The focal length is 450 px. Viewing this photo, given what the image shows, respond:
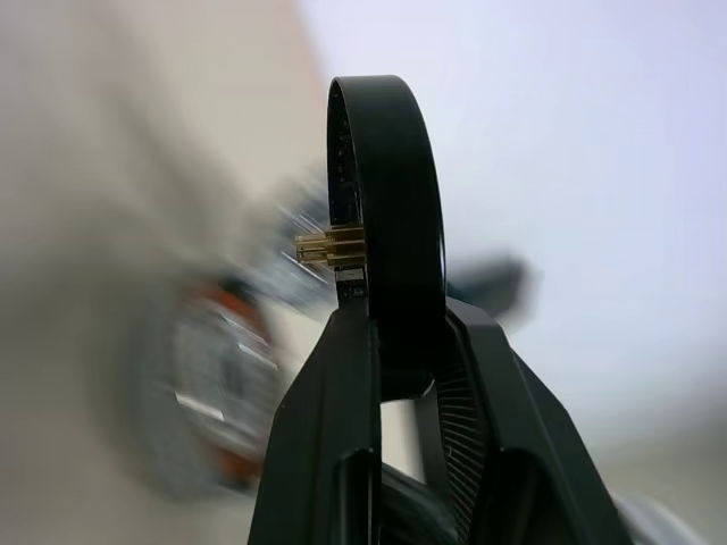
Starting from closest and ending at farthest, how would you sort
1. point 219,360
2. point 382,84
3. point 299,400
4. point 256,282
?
1. point 299,400
2. point 382,84
3. point 219,360
4. point 256,282

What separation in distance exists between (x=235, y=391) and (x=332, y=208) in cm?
8.0

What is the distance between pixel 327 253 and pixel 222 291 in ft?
0.35

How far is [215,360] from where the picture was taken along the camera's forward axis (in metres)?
0.17

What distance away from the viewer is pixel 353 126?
0.08m

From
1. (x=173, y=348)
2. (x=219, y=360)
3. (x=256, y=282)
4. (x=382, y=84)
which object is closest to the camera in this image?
(x=382, y=84)

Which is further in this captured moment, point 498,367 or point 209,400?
point 209,400

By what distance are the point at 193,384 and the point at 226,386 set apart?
0.02 metres

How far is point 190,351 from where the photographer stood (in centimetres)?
15.4

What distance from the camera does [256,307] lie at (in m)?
0.21

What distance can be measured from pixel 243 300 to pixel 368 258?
0.447 feet

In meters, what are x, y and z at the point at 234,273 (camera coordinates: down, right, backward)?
(-0.001, -0.056, -0.198)

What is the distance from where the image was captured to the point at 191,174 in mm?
227

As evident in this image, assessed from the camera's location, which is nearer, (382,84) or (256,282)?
(382,84)

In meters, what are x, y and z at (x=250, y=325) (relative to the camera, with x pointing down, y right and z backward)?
(0.023, -0.050, -0.200)

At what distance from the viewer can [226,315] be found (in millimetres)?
186

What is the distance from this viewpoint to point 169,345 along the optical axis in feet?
0.47

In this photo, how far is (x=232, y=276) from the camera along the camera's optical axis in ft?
0.64

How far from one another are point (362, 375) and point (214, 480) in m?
0.11

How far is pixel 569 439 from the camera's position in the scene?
0.06 metres

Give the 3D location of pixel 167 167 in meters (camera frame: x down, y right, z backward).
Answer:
(-0.050, -0.090, -0.208)

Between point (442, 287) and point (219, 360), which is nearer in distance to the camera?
point (442, 287)
